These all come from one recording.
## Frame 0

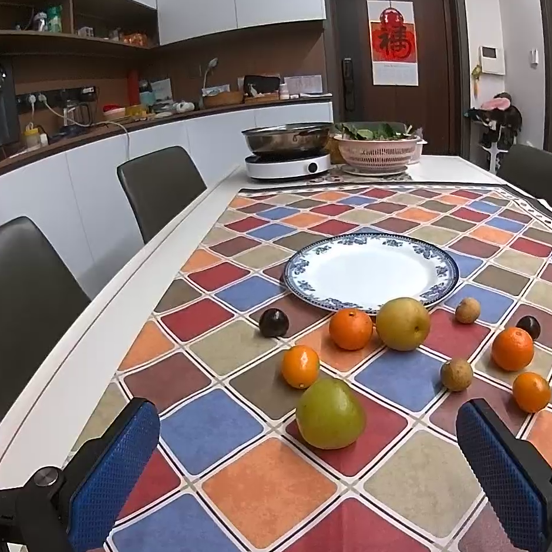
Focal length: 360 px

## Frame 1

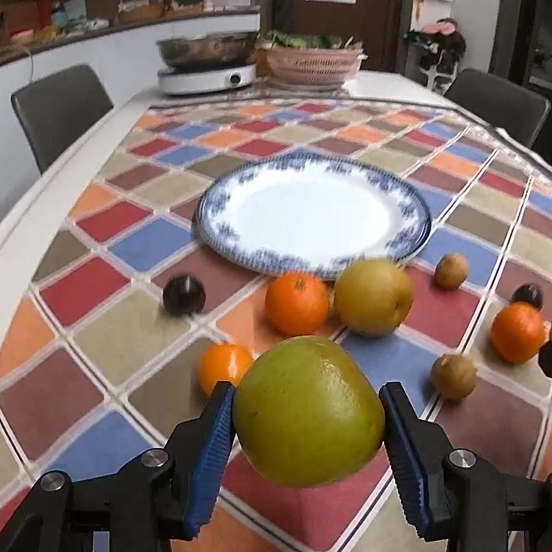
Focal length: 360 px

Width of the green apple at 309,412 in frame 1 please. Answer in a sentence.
I'd say 4.2 cm.
